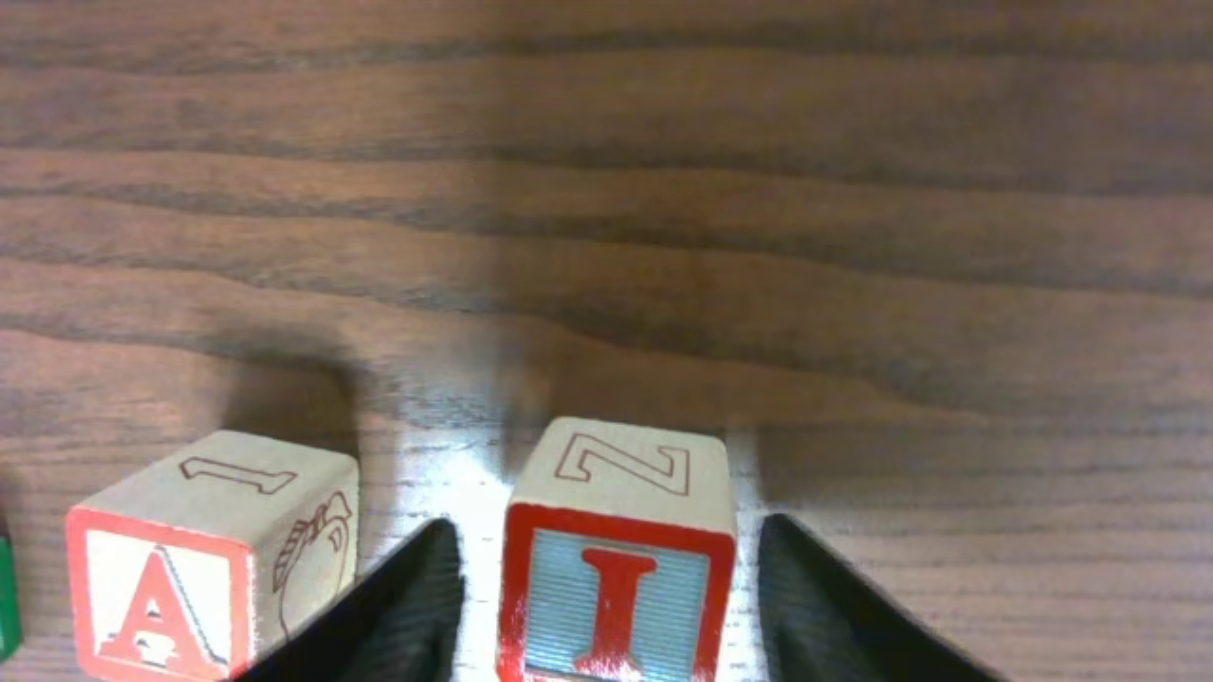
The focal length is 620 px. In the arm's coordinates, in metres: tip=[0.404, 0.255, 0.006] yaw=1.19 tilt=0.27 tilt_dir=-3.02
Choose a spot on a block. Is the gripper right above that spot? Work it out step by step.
Block: pixel (620, 514)
Spot straight below the gripper: (599, 563)
Offset right in the picture: about 0.004 m
Offset up in the picture: about 0.017 m
Picture right, in the arm's axes = (cos(yaw), sin(yaw)) = (cos(1.19), sin(1.19)) = (0.372, 0.928)
Picture up, in the arm's axes = (-sin(yaw), cos(yaw)) = (-0.928, 0.372)
Move = offset right * picture right + offset up * picture up = 0.004 * (0.372, 0.928) + 0.017 * (-0.928, 0.372) = (-0.014, 0.010) m
Goal = tip + move = (0.404, 0.255) + (-0.014, 0.010) = (0.390, 0.265) m
Distance to move = sqrt((-0.014)^2 + 0.010^2) = 0.017 m
Lined up (within 0.02 m)? 0.017 < 0.02, so yes
